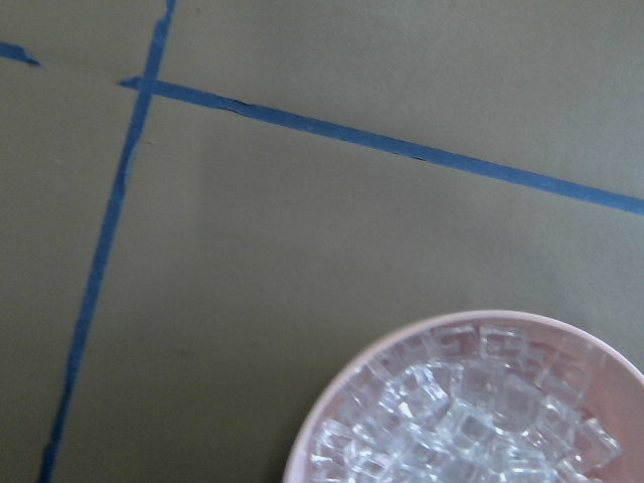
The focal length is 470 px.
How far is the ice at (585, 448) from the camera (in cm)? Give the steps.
Actual size ≈ 2.6 cm
Edge pixels: (570, 459), (607, 434)
Apparent size = √((607 - 570)² + (459 - 434)²) = 45 px
Distance = focal length · actual size / apparent size = 470 · 2.6 / 45 = 27.2 cm
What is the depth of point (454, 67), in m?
0.32
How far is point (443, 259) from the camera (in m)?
0.32
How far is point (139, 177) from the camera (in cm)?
31.8
